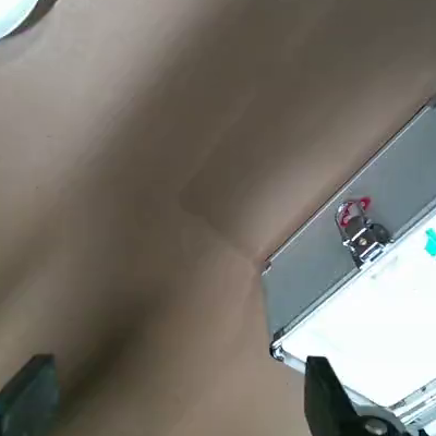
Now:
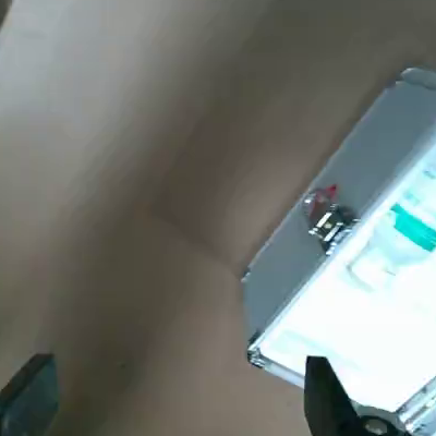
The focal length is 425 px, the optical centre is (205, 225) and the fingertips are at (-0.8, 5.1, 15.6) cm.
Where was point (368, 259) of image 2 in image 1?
[395, 273]
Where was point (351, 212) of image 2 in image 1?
[386, 231]
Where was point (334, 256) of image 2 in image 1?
[365, 271]
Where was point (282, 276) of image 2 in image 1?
[308, 279]
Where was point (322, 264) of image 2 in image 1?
[353, 277]
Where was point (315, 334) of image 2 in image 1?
[334, 335]
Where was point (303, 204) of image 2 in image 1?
[335, 212]
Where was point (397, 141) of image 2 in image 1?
out of view
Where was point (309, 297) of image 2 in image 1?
[335, 304]
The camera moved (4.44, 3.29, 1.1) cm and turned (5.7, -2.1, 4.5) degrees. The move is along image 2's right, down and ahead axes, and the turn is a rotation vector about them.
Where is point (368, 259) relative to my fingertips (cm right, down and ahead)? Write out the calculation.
In image 1: (395, 273)
Lens distortion: small
With the camera's turn undone = (395, 273) rotated by (-5.7, 2.1, -4.5) degrees = (422, 301)
Disparity in x = 422 − 368 = 54 px
Pixels from centre = 422 − 205 = 217 px
Depth = (focal length × move right − pixels from centre × move ahead) ÷ disparity = (425 × 4.44 − 217 × 1.1) ÷ 54 = (1887 − 238.7) ÷ 54 = 1648.3 ÷ 54 = 30.5 cm
Right of the camera = (x − centre x) × depth ÷ focal length = (368 − 205) × 30.5 ÷ 425 = 11.7 cm
Down from the camera = (y − centre y) × depth ÷ focal length = (259 − 225) × 30.5 ÷ 425 = 2.4 cm
From the fingertips = (right, down, depth) − fingertips = (11.7, 2.4, 30.5) − (-0.8, 5.1, 15.6) = (12.5, -2.7, 14.9) cm
Is that point where the fingertips would close? no
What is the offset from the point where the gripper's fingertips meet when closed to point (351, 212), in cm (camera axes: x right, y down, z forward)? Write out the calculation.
In image 1: (386, 231)
Lens distortion: small
With the camera's turn undone = (386, 231) rotated by (-5.7, 2.1, -4.5) degrees = (407, 259)
Disparity in x = 407 − 351 = 56 px
Pixels from centre = 407 − 205 = 202 px
Depth = (focal length × move right − pixels from centre × move ahead) ÷ disparity = (425 × 4.44 − 202 × 1.1) ÷ 56 = (1887 − 222.2) ÷ 56 = 1664.8 ÷ 56 = 29.7 cm
Right of the camera = (x − centre x) × depth ÷ focal length = (351 − 205) × 29.7 ÷ 425 = 10.2 cm
Down from the camera = (y − centre y) × depth ÷ focal length = (212 − 225) × 29.7 ÷ 425 = -0.9 cm
From the fingertips = (right, down, depth) − fingertips = (10.2, -0.9, 29.7) − (-0.8, 5.1, 15.6) = (11.0, -6.0, 14.1) cm
Is that point where the fingertips would close? no
